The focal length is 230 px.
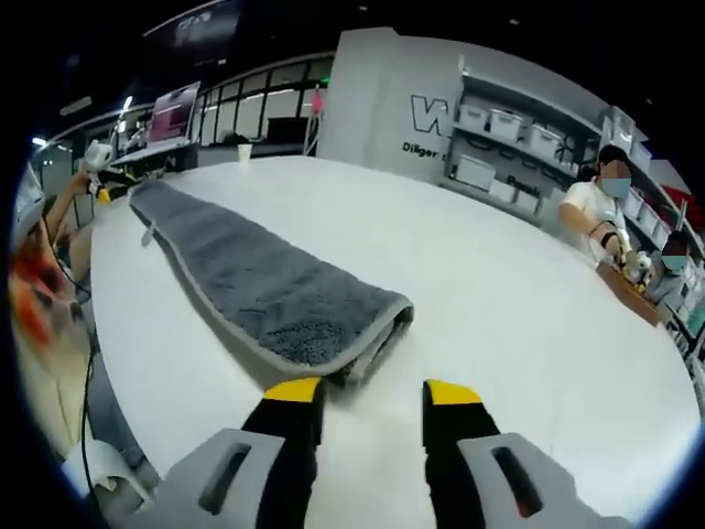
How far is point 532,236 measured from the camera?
64.6 cm

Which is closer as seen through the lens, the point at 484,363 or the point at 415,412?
the point at 415,412

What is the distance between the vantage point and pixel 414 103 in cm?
217.4

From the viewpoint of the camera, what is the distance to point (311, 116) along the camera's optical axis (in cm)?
243.5

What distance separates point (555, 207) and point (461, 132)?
157.6 centimetres

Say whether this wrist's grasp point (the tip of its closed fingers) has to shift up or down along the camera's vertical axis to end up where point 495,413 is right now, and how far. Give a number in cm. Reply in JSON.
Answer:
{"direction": "down", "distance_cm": 4.8}

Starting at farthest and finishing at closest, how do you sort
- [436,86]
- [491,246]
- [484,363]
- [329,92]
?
1. [329,92]
2. [436,86]
3. [491,246]
4. [484,363]

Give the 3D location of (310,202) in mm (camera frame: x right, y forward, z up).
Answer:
(-112, 451, 148)

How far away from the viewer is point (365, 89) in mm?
2186

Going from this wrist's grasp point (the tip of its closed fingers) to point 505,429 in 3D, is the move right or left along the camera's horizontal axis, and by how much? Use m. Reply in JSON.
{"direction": "right", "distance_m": 0.091}

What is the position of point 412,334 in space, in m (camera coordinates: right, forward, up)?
(0.041, 0.193, -0.051)

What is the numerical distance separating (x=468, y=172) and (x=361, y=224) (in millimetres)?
2112

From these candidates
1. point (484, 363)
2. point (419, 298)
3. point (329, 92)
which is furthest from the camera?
point (329, 92)

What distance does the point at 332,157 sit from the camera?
2728 millimetres

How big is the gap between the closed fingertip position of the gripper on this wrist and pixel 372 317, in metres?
0.038

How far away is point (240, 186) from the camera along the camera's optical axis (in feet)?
1.664

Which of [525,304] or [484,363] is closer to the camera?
[484,363]

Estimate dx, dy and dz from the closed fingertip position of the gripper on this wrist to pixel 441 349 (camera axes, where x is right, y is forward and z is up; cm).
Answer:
(5.3, 5.5, -0.8)

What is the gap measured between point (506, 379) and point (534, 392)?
3.5cm

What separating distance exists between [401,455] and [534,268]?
17.86 inches

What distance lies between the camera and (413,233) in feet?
1.306

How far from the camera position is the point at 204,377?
0.388ft

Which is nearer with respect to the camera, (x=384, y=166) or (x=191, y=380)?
(x=191, y=380)

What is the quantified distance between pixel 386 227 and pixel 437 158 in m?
2.479

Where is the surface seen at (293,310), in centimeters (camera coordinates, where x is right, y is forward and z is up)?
(-4.9, 15.3, -2.4)

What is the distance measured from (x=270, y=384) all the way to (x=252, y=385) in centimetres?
1.2

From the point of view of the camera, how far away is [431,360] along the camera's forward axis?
171 mm
